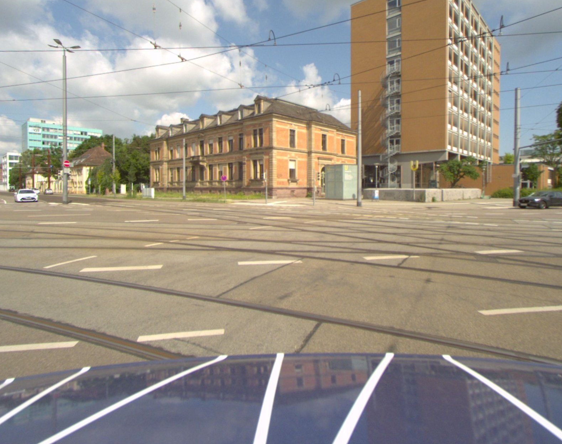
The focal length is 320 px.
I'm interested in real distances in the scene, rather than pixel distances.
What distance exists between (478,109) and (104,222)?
2951 inches

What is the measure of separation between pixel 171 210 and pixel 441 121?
1880 inches

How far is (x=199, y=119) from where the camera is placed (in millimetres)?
58178

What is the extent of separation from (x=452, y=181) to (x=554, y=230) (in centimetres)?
4090

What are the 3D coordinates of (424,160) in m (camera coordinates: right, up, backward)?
(24.75, 10.73, -54.97)

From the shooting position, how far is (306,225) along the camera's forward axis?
15.2 m

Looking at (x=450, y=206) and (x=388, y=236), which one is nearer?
(x=388, y=236)

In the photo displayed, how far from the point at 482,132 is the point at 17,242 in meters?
81.1

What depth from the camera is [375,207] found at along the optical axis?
30.0 meters

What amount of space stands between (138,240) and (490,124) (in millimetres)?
88194

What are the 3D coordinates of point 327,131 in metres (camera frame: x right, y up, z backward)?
(6.90, 13.45, -46.98)

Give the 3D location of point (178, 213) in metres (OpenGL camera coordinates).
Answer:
(-6.41, 0.59, -20.32)

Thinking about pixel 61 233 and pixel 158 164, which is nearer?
pixel 61 233

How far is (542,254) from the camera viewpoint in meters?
8.68

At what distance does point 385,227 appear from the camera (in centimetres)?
1446

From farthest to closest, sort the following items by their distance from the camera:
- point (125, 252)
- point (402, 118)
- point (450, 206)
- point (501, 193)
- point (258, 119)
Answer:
point (402, 118) → point (501, 193) → point (258, 119) → point (450, 206) → point (125, 252)

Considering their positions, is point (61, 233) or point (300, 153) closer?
point (61, 233)

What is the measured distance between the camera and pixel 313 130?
147ft

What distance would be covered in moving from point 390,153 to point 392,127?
15.4ft

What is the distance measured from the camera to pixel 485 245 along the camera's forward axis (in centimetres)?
989

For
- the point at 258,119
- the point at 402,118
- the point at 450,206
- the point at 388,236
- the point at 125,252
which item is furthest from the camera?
the point at 402,118

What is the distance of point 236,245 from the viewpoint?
31.4ft

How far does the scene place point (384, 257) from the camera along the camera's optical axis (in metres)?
8.43
